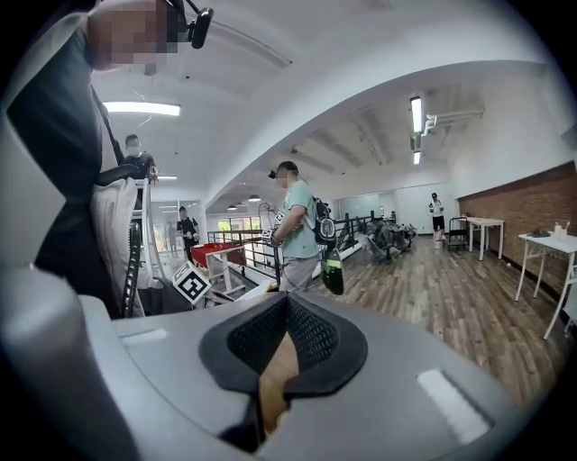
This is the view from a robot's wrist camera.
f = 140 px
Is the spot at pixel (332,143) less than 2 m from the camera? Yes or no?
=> no
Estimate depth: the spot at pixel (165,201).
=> 4.17 m.
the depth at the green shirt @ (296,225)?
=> The camera is 0.92 m from the green shirt @ (296,225).
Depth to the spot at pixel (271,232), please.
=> 0.96 m.
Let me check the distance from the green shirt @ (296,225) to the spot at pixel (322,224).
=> I get 0.24 m.
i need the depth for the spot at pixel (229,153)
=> It's about 3.06 m away.
